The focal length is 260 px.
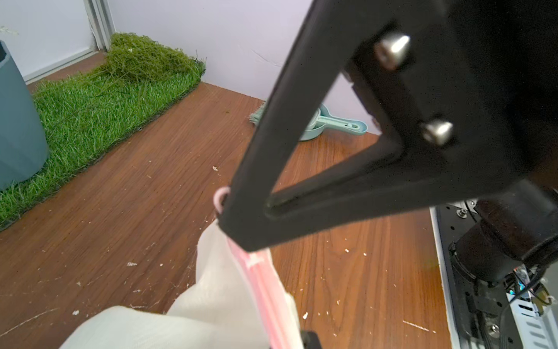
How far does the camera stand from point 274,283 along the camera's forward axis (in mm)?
82

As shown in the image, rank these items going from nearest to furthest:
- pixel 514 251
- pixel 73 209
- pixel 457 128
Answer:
pixel 457 128 → pixel 514 251 → pixel 73 209

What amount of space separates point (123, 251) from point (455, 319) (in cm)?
39.1

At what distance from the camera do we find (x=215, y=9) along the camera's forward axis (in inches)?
19.66

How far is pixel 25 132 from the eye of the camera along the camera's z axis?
309 mm

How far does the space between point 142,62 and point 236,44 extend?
0.573 feet

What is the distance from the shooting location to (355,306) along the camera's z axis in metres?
0.285

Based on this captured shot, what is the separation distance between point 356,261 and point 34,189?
15.71 inches

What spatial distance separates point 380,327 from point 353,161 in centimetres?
25.8

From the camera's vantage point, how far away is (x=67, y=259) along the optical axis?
0.931 ft

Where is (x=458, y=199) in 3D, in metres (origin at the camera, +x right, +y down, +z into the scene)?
(0.049, 0.007, 0.067)

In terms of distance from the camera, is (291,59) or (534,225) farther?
(534,225)

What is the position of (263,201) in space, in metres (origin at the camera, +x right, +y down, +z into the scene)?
(-0.004, 0.008, 0.078)

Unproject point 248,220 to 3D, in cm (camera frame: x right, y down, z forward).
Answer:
(-0.9, 1.4, 8.1)

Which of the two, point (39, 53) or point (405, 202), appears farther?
point (39, 53)

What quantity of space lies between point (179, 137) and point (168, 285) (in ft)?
0.782

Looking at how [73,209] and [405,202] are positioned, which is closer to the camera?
[405,202]

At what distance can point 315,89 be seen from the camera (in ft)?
0.206

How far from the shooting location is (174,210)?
0.342 m

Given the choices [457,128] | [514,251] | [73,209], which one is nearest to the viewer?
[457,128]

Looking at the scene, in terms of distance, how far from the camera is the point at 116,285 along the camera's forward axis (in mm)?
270

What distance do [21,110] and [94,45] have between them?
356mm

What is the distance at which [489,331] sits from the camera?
10.51 inches
